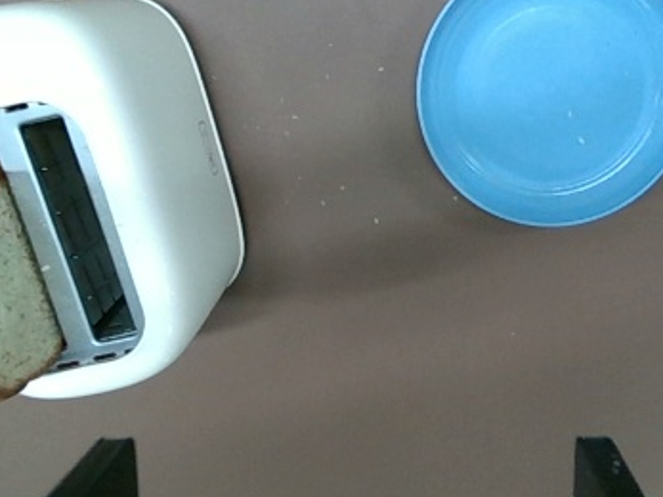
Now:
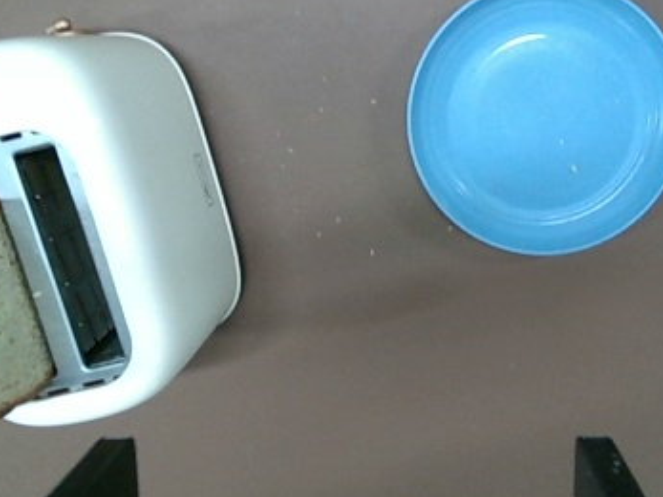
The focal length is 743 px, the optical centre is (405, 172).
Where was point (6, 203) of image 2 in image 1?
[12, 175]
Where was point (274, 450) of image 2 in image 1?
[274, 413]
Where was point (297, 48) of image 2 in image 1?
[303, 13]
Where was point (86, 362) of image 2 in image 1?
[96, 335]
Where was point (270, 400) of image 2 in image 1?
[271, 365]
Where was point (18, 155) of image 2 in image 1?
[23, 126]
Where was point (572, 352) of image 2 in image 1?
[571, 321]
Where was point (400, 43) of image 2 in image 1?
[409, 9]
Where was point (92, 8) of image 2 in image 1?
out of view
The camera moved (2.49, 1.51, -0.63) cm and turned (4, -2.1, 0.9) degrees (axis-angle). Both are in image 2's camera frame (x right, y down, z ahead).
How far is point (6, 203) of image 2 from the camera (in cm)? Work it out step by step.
In image 1: (12, 175)
Lens distortion: small
With the camera's turn undone = (12, 175) rotated by (-4, 2.1, -0.9) degrees = (46, 232)
Parallax in x = 46 - 6 = 40 px
Pixels from centre = 46 - 405 = -359 px
Depth = (focal length · move right - pixels from centre · move ahead) / parallax = (743 · 2.49 - (-359) · (-0.63)) / 40 = (1850.07 - 226.17) / 40 = 1623.9 / 40 = 40.6 cm
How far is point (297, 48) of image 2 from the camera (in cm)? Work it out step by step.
In image 1: (303, 13)
Lens distortion: small
With the camera's turn undone = (303, 13) rotated by (-4, 2.1, -0.9) degrees = (330, 68)
Parallax in x = 330 - 297 = 33 px
Pixels from centre = 330 - 405 = -75 px
Depth = (focal length · move right - pixels from centre · move ahead) / parallax = (743 · 2.49 - (-75) · (-0.63)) / 33 = (1850.07 - 47.25) / 33 = 1802.82 / 33 = 54.6 cm
